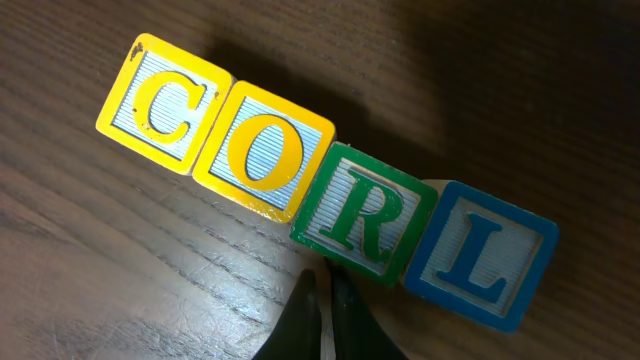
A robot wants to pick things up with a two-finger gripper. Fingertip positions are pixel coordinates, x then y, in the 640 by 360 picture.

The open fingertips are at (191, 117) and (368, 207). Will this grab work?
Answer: No

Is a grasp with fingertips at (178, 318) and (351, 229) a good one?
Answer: No

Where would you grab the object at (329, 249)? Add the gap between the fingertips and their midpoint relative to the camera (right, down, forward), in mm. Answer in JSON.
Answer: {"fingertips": [[282, 256], [356, 104]], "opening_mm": 54, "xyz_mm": [1, 1, 103]}

